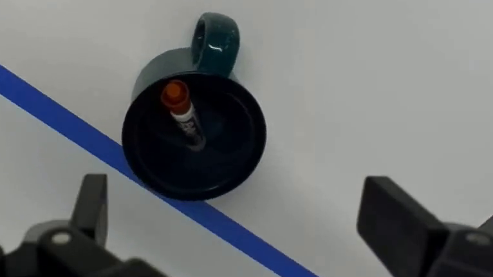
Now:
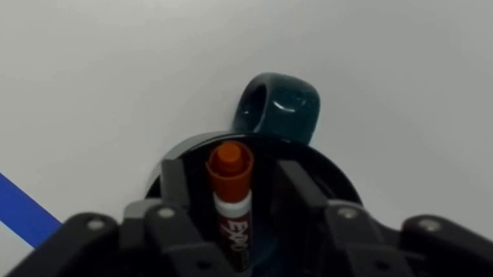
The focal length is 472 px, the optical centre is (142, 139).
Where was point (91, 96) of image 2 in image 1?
[88, 27]
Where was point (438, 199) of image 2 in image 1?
[340, 85]
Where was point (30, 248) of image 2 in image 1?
[58, 133]
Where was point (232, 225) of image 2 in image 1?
[183, 124]
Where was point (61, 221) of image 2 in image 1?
[76, 114]
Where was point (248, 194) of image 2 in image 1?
[190, 107]
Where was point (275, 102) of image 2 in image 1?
[209, 44]
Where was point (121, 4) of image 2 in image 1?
out of view
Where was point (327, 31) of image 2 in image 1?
out of view
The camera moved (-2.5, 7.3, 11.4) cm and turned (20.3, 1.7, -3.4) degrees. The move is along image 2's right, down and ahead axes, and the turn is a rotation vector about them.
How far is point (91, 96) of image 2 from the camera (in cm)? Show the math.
Same point in image 1: (88, 27)
Lens distortion: small
With the camera's turn undone = (88, 27) rotated by (-20.3, -1.7, 3.4) degrees = (77, 193)
Parallax in y = 193 - 96 = 97 px
Pixels from centre = 193 - 139 = 54 px
Depth = (focal length * move down - pixels from centre * move ahead) / parallax = (472 * 7.3 - 54 * 11.4) / 97 = (3445.6 - 615.6) / 97 = 2830 / 97 = 29.2 cm
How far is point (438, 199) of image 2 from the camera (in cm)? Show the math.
Same point in image 1: (340, 85)
Lens distortion: small
With the camera's turn undone = (340, 85) rotated by (-20.3, -1.7, 3.4) degrees = (327, 266)
Parallax in x = 327 - 438 = -111 px
Pixels from centre = 327 - 142 = 185 px
Depth = (focal length * move right - pixels from centre * move ahead) / parallax = (472 * (-2.5) - 185 * 11.4) / (-111) = (-1180 - 2109) / (-111) = -3289 / (-111) = 29.6 cm
